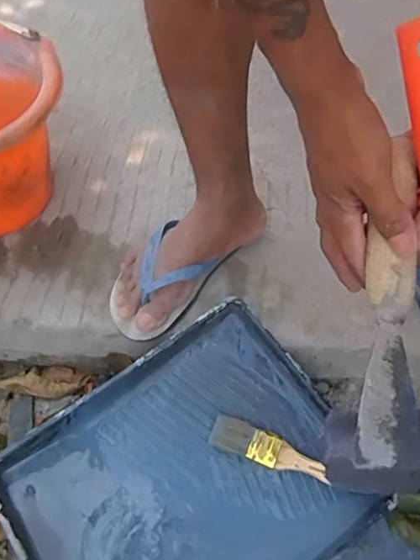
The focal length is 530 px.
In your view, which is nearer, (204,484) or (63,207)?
(204,484)

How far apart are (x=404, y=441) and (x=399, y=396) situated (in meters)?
0.029

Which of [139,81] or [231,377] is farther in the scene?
[139,81]

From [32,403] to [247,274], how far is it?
0.332 meters

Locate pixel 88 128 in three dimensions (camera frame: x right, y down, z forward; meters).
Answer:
(-0.205, -0.256, 0.878)

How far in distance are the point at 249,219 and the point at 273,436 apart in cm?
26.3

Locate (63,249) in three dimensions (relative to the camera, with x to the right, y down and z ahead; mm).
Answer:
(-203, -43, 715)

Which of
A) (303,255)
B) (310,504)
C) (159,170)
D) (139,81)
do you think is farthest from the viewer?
(139,81)

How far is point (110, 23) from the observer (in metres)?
1.092

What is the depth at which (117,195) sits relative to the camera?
2.561 ft

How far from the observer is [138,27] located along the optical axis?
107.3 cm

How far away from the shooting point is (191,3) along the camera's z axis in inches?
18.06

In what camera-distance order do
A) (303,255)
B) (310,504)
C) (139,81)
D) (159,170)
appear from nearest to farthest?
(310,504), (303,255), (159,170), (139,81)

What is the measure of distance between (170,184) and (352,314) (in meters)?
0.326

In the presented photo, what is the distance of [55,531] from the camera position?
54.9cm

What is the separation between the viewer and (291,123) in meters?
0.874

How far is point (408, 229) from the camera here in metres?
0.352

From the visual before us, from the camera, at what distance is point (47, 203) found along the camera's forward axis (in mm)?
759

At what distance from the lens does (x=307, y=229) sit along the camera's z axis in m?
0.740

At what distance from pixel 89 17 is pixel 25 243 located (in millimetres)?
632

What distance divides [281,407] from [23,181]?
42.7 cm

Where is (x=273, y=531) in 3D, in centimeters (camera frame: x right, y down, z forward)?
(6.6, 26.5, 55.7)

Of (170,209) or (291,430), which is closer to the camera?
(291,430)
